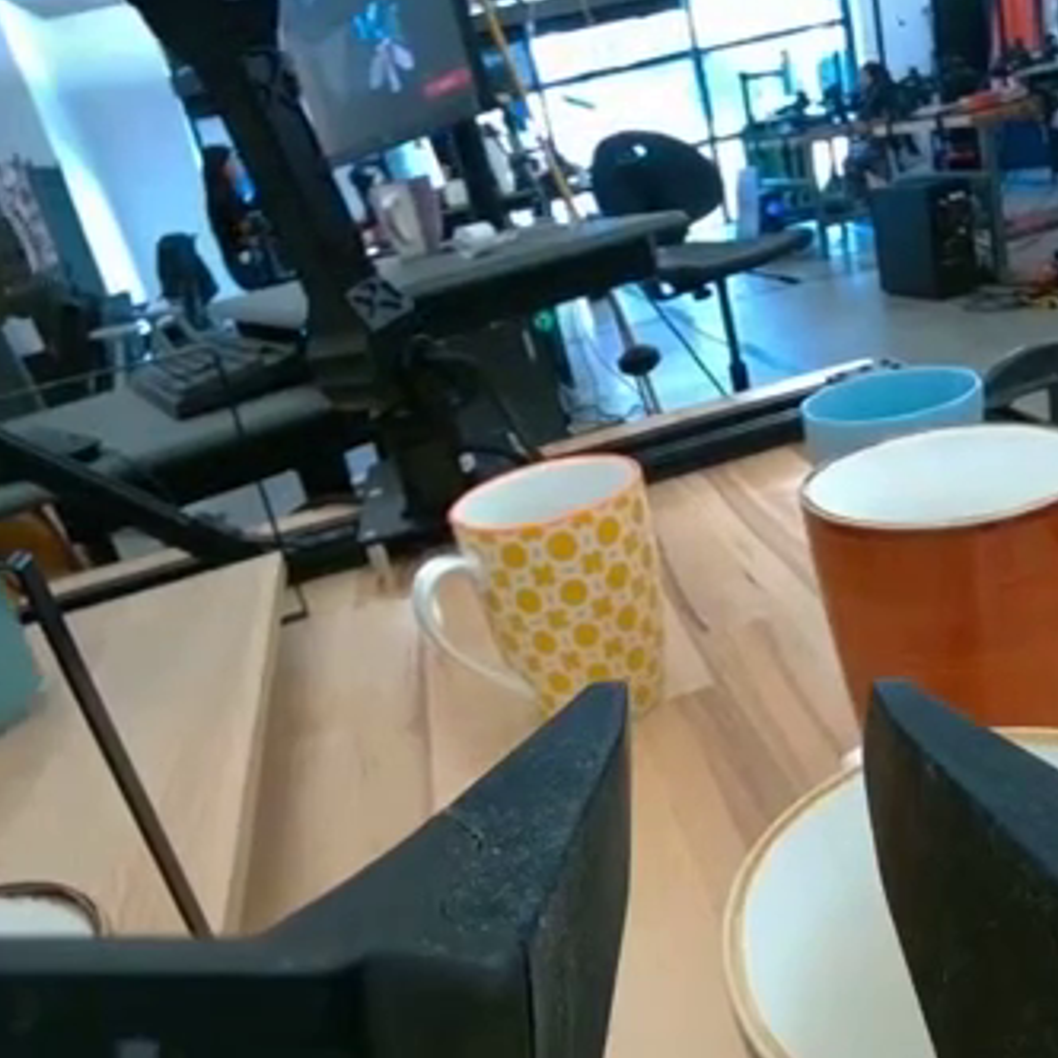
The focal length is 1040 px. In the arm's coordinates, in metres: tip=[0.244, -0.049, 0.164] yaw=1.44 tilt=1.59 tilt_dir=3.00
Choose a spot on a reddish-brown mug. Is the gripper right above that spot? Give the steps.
Reddish-brown mug: at (957, 508)
Spot straight below the gripper: below the image
Offset right in the image ≈ 0.066 m
Offset up in the image ≈ 0.198 m
Image right, in the arm's axes = (cos(yaw), sin(yaw)) = (cos(1.44), sin(1.44)) = (0.130, 0.991)
Image up, in the arm's axes = (-sin(yaw), cos(yaw)) = (-0.991, 0.130)
Move = offset right * image right + offset up * image up = 0.066 * (0.130, 0.991) + 0.198 * (-0.991, 0.130) = (-0.188, 0.091) m
Target = tip + move = (0.244, -0.049) + (-0.188, 0.091) = (0.056, 0.042) m
Distance to move = sqrt((-0.188)^2 + 0.091^2) = 0.209 m
Lined up (within 0.02 m)? 0.209 >= 0.02, so no
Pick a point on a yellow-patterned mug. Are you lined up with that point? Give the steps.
Yellow-patterned mug: at (552, 524)
Spot straight below the gripper: below the image
Offset right in the image ≈ -0.072 m
Offset up in the image ≈ 0.296 m
Image right, in the arm's axes = (cos(yaw), sin(yaw)) = (cos(1.44), sin(1.44)) = (0.130, 0.991)
Image up, in the arm's axes = (-sin(yaw), cos(yaw)) = (-0.991, 0.130)
Move = offset right * image right + offset up * image up = -0.072 * (0.130, 0.991) + 0.296 * (-0.991, 0.130) = (-0.303, -0.033) m
Target = tip + move = (0.244, -0.049) + (-0.303, -0.033) = (-0.059, -0.082) m
Distance to move = sqrt((-0.303)^2 + (-0.033)^2) = 0.305 m
Lined up (within 0.02 m)? 0.305 >= 0.02, so no
